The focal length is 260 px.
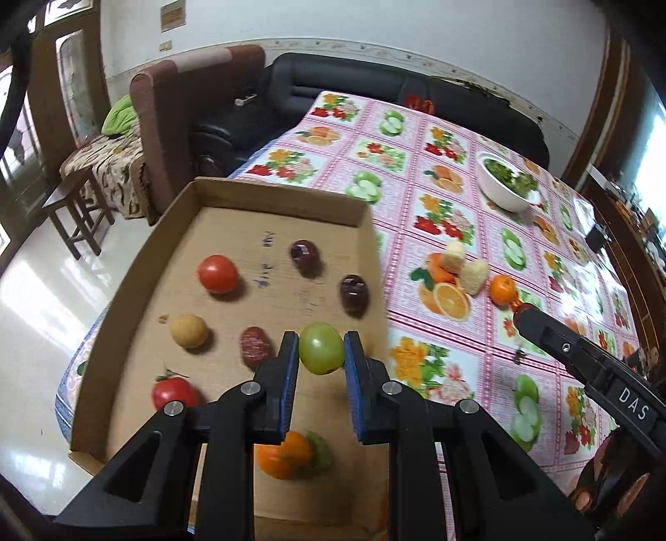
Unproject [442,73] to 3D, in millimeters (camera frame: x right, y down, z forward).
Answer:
(766, -1257, 1104)

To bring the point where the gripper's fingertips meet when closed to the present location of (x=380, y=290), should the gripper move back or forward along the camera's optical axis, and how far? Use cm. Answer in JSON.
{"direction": "forward", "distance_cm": 6.6}

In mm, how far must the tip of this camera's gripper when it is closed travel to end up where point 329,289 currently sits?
104

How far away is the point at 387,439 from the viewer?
0.222 feet

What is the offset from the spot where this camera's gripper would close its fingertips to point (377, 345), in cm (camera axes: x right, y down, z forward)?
(4.1, 1.7, 4.6)

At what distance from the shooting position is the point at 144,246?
19.1 centimetres

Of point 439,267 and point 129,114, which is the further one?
point 129,114

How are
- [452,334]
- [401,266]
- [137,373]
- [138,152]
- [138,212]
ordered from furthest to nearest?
[138,212] > [138,152] > [401,266] > [452,334] > [137,373]

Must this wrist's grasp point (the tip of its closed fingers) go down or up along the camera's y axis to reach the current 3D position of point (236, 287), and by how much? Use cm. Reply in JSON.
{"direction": "up", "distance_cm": 2.2}

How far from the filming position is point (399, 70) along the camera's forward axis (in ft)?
3.674

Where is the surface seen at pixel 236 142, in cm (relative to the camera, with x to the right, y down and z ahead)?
(-41.0, -63.4, 108.8)

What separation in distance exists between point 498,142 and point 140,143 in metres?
2.274

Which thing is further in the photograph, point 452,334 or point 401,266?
point 401,266

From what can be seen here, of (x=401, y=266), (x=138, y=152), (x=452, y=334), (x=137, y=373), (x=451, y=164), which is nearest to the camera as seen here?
(x=137, y=373)

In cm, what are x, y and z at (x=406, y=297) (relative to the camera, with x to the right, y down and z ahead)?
(8.4, 2.4, 24.2)

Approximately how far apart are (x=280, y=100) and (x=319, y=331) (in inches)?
62.92

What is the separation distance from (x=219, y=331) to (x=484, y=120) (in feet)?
5.339

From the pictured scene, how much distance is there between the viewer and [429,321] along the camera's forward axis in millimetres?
228

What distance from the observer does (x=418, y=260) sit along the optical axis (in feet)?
0.905

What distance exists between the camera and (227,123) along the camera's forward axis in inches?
42.49

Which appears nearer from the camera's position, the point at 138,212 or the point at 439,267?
the point at 439,267

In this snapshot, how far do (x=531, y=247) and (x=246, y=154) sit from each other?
1.213 m

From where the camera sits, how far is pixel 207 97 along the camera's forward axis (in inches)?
41.25

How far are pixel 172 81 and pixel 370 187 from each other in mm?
1143

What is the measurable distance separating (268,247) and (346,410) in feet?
0.549

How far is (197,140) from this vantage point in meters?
1.100

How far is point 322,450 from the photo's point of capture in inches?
5.73
